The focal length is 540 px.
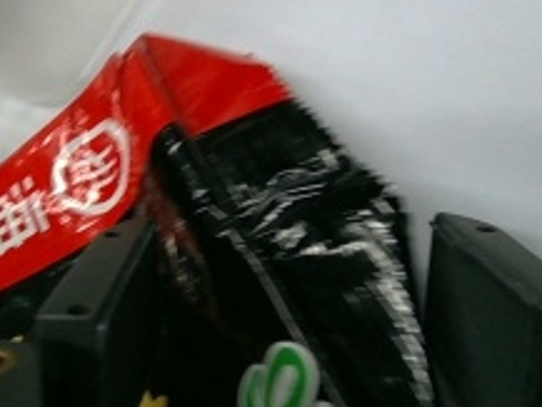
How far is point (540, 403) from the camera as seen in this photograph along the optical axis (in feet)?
0.237

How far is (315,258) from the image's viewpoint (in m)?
0.089

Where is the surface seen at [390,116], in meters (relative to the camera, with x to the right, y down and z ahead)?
(0.031, -0.022, 0.141)

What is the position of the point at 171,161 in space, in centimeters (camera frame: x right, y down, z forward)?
(-1.9, -0.8, 10.3)

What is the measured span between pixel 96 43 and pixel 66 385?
0.554 ft

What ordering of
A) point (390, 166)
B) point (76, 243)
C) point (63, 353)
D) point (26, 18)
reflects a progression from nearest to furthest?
1. point (63, 353)
2. point (76, 243)
3. point (390, 166)
4. point (26, 18)

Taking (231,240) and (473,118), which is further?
(473,118)

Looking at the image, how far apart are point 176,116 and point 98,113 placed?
26 millimetres

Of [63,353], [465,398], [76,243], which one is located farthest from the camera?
[76,243]

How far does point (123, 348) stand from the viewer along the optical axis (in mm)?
75

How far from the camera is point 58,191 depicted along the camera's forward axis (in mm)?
123

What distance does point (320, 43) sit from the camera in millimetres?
164

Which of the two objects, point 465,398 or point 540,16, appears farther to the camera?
point 540,16

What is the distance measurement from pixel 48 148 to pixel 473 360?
10.6 cm

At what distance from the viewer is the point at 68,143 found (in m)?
0.130

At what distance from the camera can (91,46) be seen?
206 mm

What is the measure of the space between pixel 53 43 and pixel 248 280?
14.8 centimetres

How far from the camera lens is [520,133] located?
0.123 metres

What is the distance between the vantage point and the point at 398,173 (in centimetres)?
13.2

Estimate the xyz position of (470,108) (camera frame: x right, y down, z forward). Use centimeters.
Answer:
(4.7, -2.3, 13.2)

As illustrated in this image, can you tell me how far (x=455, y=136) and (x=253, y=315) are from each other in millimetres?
73

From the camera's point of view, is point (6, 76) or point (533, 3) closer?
point (533, 3)

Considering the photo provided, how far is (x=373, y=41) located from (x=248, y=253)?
0.301 feet
